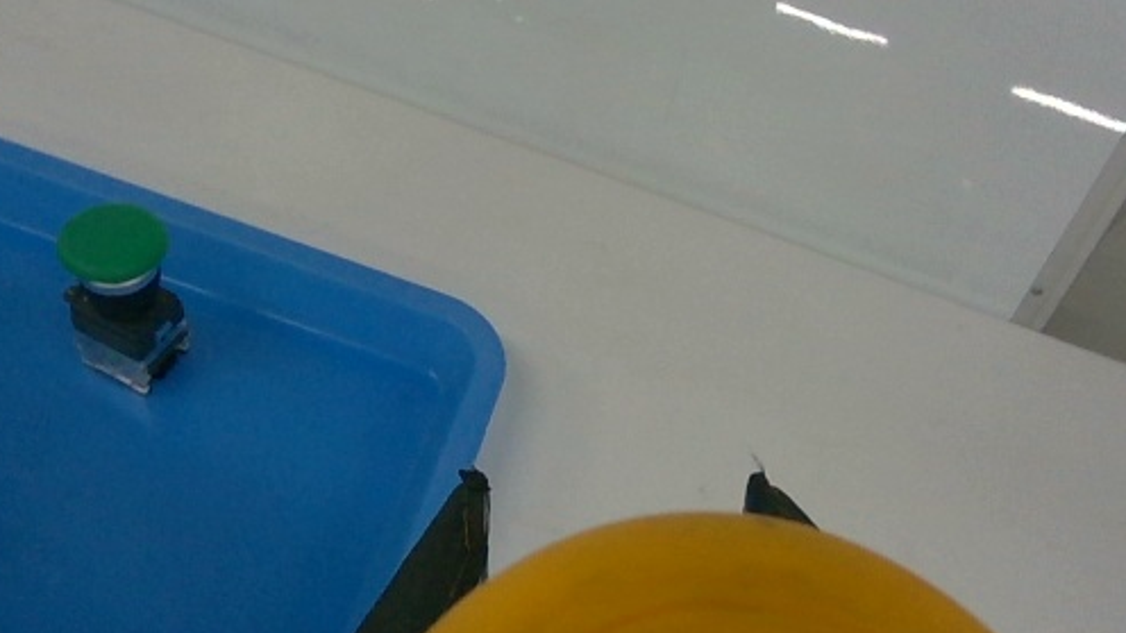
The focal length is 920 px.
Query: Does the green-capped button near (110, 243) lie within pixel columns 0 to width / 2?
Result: yes
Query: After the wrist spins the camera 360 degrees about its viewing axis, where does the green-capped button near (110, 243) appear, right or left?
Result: left
